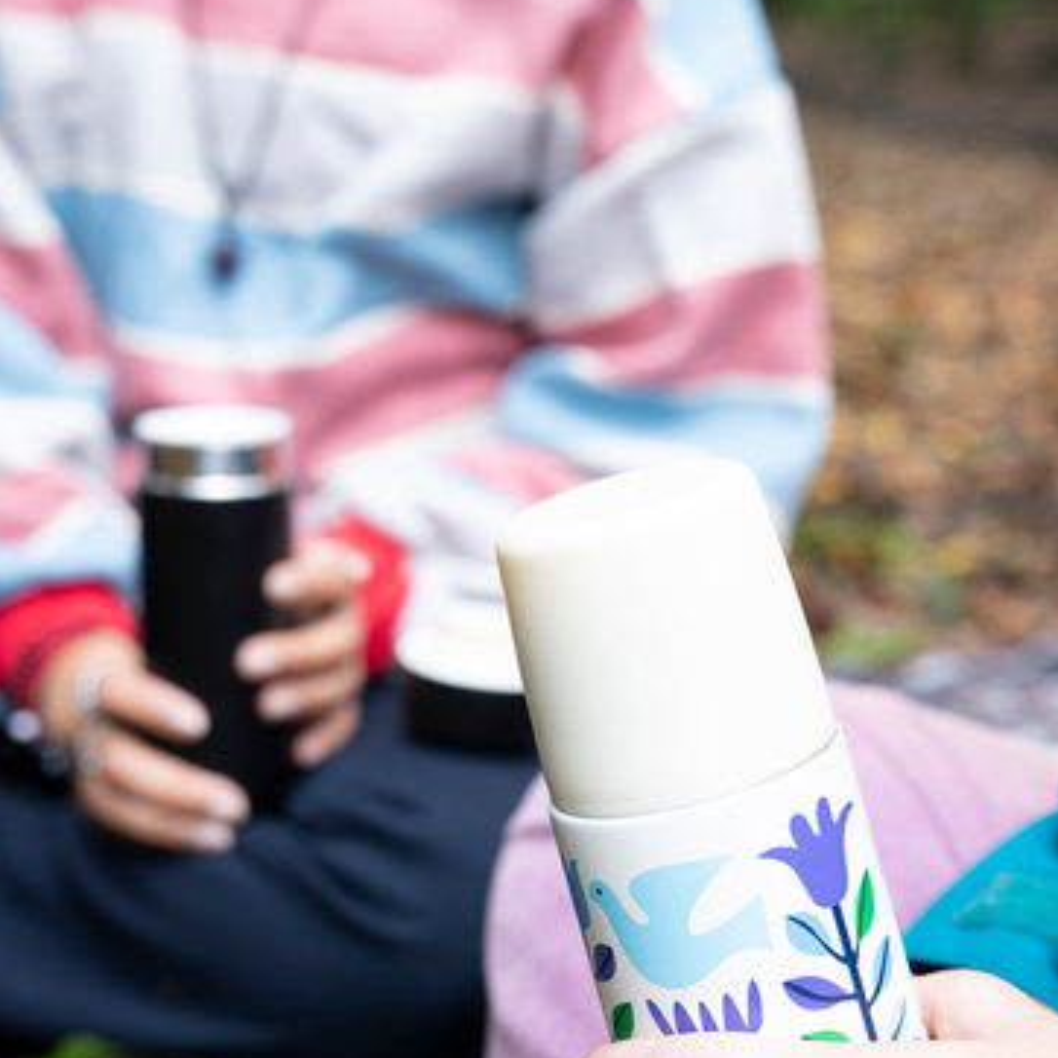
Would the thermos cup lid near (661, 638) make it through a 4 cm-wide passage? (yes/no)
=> No.
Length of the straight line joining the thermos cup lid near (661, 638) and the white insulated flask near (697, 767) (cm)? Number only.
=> 3.0
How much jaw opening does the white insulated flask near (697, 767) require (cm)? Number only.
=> 6.5
